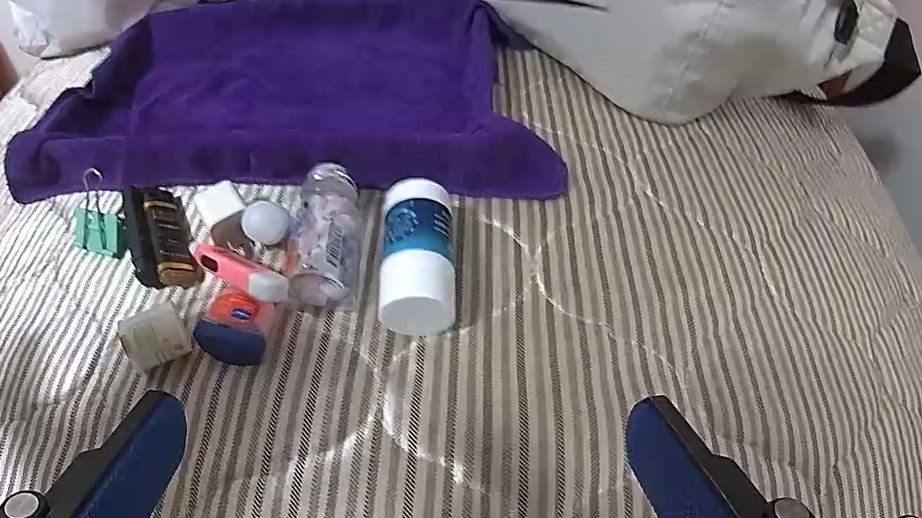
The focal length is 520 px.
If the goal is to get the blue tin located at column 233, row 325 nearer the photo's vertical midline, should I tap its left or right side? Left.
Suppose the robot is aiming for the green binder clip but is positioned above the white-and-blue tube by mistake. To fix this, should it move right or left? Left.
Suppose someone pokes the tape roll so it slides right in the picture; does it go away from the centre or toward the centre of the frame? Toward the centre.
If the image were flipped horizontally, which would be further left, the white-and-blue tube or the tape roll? The white-and-blue tube.
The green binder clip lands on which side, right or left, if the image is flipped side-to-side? Right.
